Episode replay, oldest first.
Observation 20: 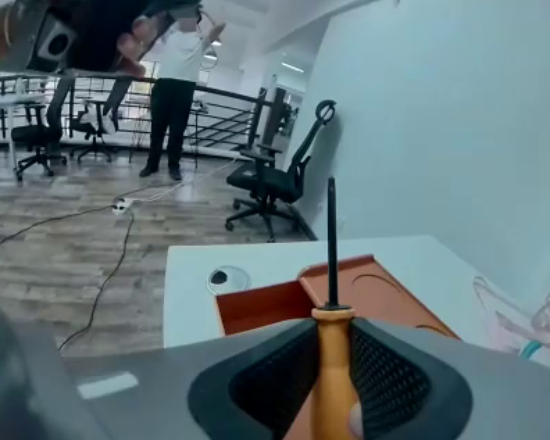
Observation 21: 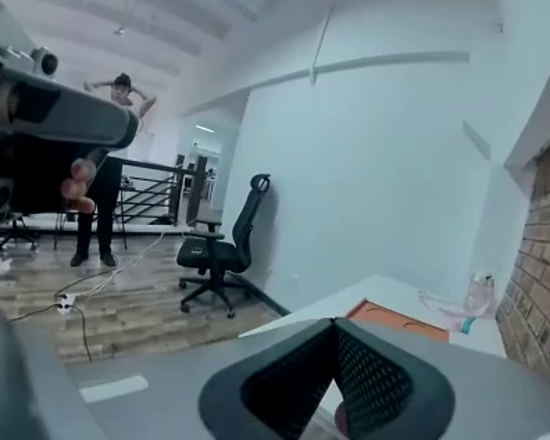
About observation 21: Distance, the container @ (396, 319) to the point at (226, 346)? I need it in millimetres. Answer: 520 mm
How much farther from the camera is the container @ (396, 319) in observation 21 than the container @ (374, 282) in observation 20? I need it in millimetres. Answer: 168 mm
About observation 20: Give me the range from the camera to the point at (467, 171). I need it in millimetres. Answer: 598 mm
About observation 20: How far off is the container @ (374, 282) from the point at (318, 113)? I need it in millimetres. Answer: 1512 mm
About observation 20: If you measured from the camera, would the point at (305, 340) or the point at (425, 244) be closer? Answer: the point at (305, 340)
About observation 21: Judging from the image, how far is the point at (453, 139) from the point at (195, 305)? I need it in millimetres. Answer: 2217 mm
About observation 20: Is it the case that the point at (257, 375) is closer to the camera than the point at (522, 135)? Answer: yes
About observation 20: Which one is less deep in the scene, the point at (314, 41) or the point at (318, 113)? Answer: the point at (318, 113)
